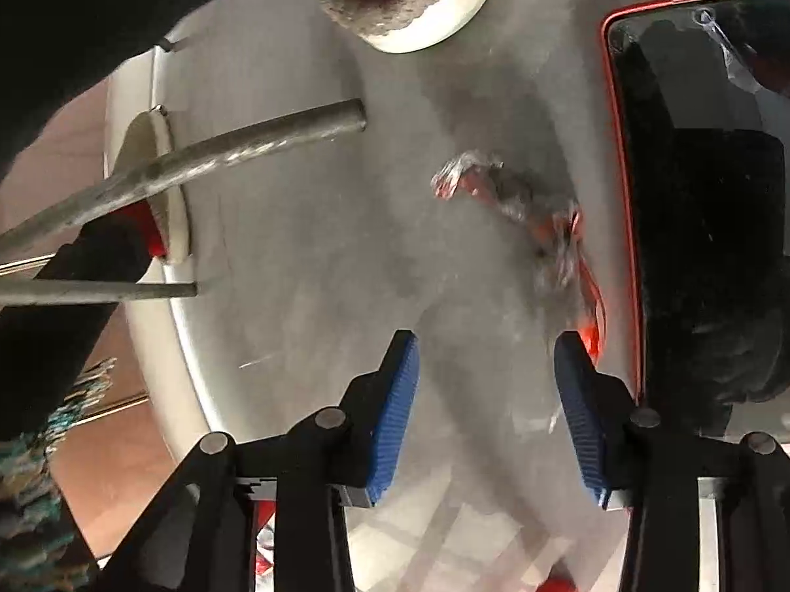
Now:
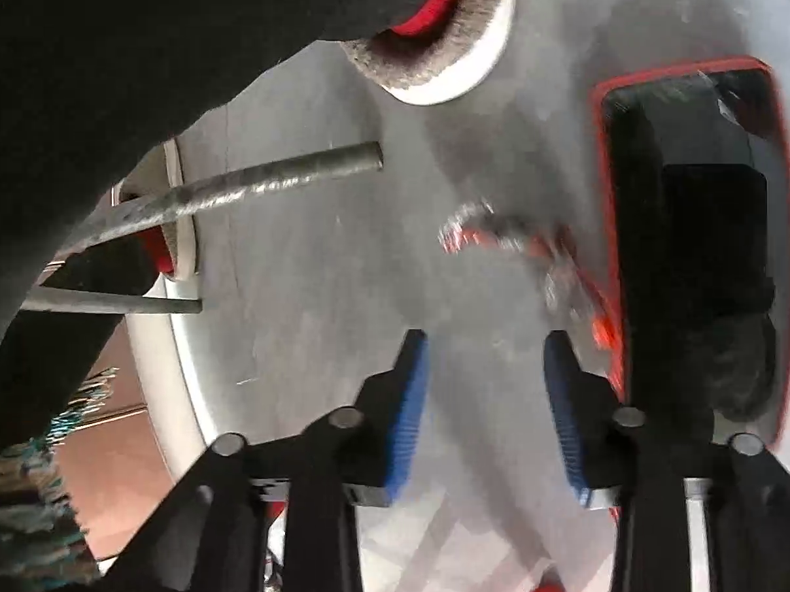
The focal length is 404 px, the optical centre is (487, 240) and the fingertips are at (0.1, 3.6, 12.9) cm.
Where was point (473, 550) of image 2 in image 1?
[481, 530]
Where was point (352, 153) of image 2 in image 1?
[331, 112]
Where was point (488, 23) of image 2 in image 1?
out of view
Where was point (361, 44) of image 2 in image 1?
out of view
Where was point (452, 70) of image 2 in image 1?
[435, 9]
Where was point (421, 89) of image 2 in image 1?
[402, 33]
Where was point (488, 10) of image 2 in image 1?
out of view
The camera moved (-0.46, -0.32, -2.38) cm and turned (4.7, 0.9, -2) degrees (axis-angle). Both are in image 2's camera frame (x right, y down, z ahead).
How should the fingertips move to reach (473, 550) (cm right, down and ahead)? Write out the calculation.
In image 1: (481, 530)
Lens distortion: too large to triangulate
Depth by eye: about 24.7 cm
Right of the camera: about -1.1 cm
Down from the camera: about 24.3 cm
From the fingertips = (right, down, depth) - fingertips = (-1.1, 24.3, 24.7) - (0.1, 3.6, 12.9) = (-1.2, 20.7, 11.8) cm
Between the fingers? no
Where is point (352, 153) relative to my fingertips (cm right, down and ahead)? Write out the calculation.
In image 1: (331, 112)
Lens distortion: too large to triangulate
Depth by eye: about 23.3 cm
Right of the camera: about -8.3 cm
Down from the camera: about -5.3 cm
From the fingertips = (right, down, depth) - fingertips = (-8.3, -5.3, 23.3) - (0.1, 3.6, 12.9) = (-8.4, -8.9, 10.4) cm
Between the fingers? no
